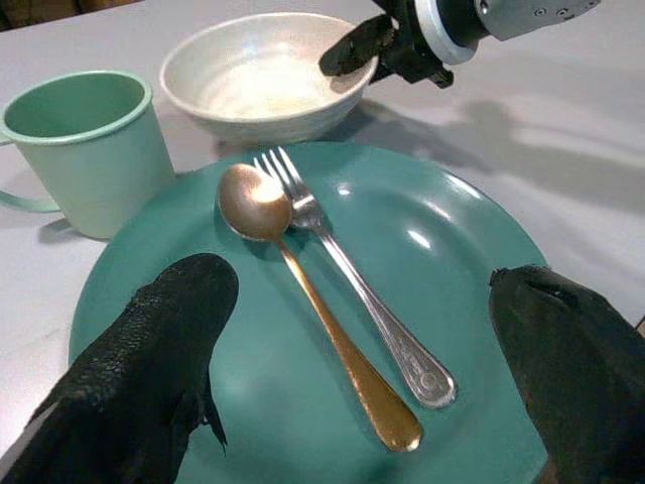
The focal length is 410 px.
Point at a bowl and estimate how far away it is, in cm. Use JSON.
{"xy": [247, 78], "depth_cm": 35.6}
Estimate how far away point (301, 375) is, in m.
0.203
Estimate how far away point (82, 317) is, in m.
0.200
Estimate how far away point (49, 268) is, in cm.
25.6
